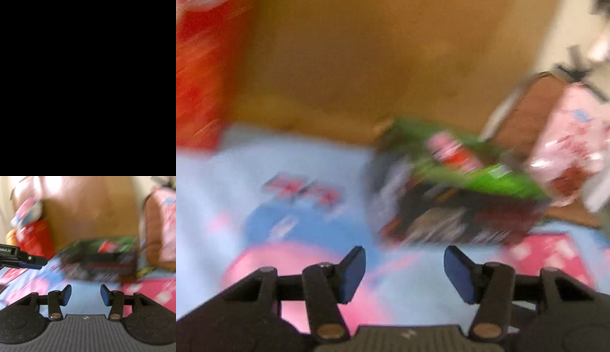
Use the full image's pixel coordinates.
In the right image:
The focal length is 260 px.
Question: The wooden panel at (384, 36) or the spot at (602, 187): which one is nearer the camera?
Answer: wooden panel at (384, 36)

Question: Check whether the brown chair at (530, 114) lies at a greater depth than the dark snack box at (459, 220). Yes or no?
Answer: yes

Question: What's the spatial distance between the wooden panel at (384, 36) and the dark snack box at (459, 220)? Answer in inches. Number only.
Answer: 10.1

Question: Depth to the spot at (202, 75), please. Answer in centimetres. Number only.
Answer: 19.7

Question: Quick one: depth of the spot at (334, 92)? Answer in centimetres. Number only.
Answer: 36.2

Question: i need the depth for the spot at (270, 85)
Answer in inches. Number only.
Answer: 12.9

